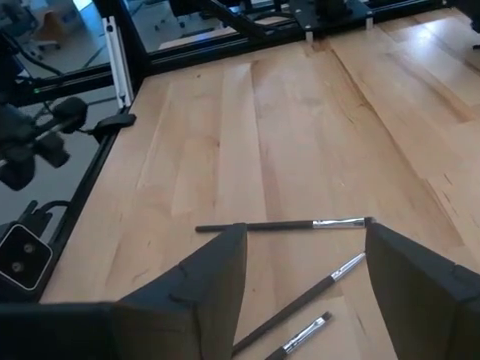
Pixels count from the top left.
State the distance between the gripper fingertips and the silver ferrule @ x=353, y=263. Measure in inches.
5.4 inches
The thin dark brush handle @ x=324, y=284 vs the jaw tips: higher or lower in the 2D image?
Lower
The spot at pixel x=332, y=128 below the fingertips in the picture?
No
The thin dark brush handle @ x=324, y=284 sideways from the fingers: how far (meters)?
Right 0.021 meters
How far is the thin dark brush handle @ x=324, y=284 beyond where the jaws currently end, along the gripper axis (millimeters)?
90 millimeters
